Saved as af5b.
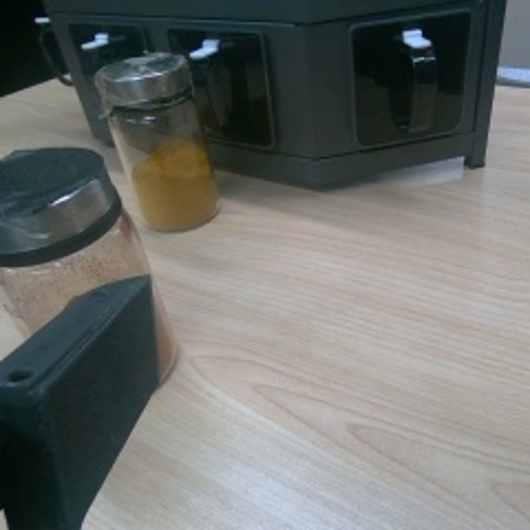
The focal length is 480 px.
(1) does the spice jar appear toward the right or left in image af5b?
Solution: Left.
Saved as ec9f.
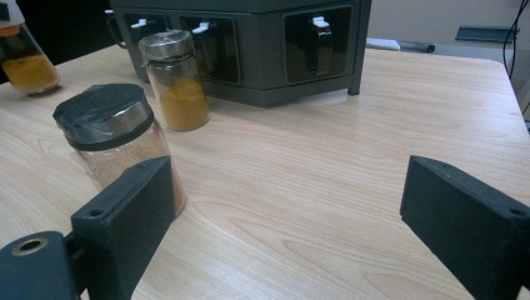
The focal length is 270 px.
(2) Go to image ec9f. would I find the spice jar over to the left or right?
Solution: Left.
